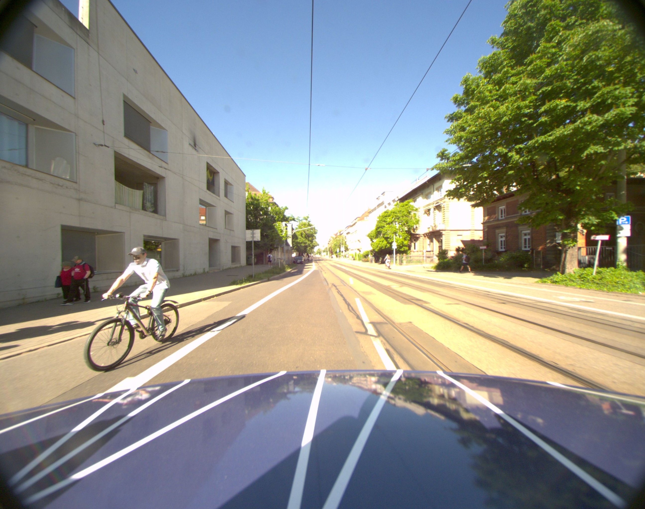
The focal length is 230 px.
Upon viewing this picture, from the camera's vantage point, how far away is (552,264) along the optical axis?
59.9ft

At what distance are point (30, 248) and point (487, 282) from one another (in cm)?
2054

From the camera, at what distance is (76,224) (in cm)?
882

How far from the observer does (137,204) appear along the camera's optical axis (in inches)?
488

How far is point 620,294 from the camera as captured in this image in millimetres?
8984

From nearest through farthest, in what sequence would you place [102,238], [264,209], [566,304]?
[566,304] < [102,238] < [264,209]

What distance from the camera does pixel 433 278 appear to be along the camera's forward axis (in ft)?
49.4

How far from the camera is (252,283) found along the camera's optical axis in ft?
45.8

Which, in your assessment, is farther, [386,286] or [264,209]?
[264,209]

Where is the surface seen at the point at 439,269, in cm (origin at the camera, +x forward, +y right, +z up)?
(2285, 1166, -123)

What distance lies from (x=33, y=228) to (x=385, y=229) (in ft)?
110

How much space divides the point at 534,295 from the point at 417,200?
3391cm

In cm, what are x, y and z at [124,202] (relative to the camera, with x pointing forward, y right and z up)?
(1162, -1024, 281)

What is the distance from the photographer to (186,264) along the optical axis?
16.4 meters

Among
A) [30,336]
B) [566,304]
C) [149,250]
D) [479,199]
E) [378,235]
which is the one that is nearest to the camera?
[30,336]

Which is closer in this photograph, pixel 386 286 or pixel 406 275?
pixel 386 286

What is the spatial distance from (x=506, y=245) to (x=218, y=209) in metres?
28.7

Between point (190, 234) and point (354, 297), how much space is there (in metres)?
14.0

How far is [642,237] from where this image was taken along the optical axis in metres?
18.5

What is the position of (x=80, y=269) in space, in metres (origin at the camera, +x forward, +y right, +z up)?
(7.39, -7.93, -0.42)

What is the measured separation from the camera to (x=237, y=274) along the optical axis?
19.4 meters

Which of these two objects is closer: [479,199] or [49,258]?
[49,258]

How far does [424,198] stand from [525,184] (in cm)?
2706
